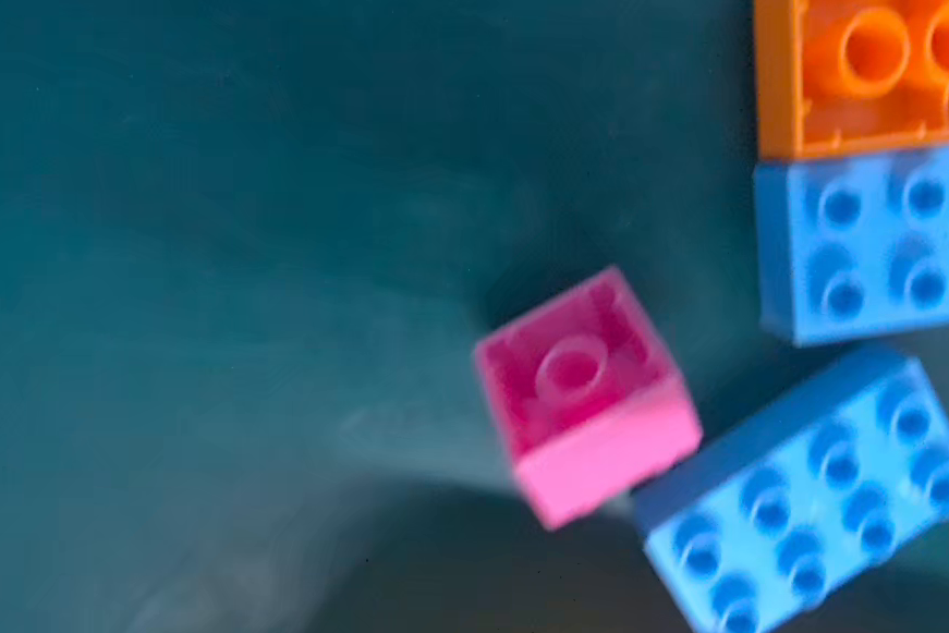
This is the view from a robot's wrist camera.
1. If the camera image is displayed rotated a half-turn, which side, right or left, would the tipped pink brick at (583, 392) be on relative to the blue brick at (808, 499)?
right
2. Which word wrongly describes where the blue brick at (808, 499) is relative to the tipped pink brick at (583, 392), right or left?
left
